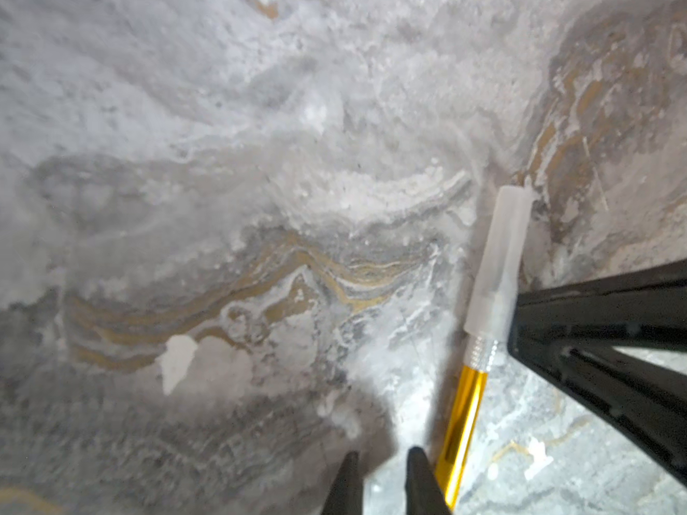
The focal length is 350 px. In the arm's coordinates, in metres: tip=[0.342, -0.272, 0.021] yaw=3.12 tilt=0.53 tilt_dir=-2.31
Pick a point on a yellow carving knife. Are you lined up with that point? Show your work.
Yellow carving knife: at (461, 433)
Going straight down, the gripper lands at: (379, 453)
Error right in the image ≈ 0.024 m
Error up in the image ≈ 0.004 m
Image right, in the arm's axes = (cos(yaw), sin(yaw)) = (cos(3.12), sin(3.12)) = (-1.000, 0.022)
Image up, in the arm's axes = (-sin(yaw), cos(yaw)) = (-0.022, -1.000)
Move = error right · image right + error up · image up = 0.024 · (-1.000, 0.022) + 0.004 · (-0.022, -1.000) = (-0.024, -0.003) m
New position = tip + move = (0.342, -0.272) + (-0.024, -0.003) = (0.318, -0.275) m
Distance to move = √((-0.024)² + (-0.003)²) = 0.024 m
Lined up (within 0.02 m)? 0.024 ≥ 0.02, so no
